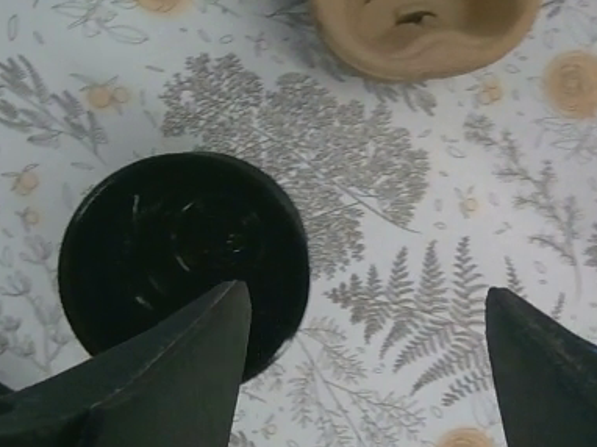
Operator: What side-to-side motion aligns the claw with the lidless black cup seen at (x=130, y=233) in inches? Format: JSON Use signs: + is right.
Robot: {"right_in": -3.9}
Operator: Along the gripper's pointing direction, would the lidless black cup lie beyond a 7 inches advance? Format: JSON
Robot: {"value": false}
